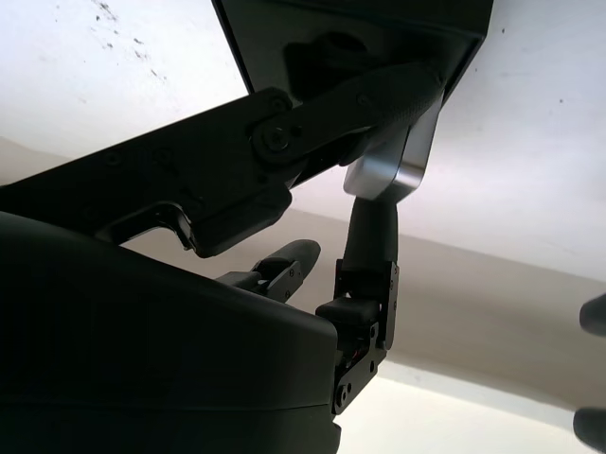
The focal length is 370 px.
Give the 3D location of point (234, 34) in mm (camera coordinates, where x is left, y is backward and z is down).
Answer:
(25, -122, -64)

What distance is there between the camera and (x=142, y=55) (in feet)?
0.767

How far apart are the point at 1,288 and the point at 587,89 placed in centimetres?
20.7

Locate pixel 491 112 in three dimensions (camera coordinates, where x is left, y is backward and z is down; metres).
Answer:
(-0.095, -0.195, -0.061)

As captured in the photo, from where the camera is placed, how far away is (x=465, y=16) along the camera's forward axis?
10.2cm

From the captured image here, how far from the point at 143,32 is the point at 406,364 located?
2.055ft

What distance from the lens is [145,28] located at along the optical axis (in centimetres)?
20.2

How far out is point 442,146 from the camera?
0.249 meters

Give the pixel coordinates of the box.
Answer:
(360, 39)

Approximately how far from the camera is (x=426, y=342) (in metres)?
0.653

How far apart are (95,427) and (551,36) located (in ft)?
0.590

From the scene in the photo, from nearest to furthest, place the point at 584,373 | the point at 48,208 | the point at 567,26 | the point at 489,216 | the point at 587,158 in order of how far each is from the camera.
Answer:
the point at 48,208 → the point at 567,26 → the point at 587,158 → the point at 489,216 → the point at 584,373

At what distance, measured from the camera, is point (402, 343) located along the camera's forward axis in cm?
65.8

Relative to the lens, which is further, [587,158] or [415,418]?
[415,418]

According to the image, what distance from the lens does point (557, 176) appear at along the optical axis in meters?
0.247

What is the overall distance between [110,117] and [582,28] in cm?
38.4

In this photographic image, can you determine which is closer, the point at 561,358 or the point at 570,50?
the point at 570,50

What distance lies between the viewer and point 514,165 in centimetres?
24.9
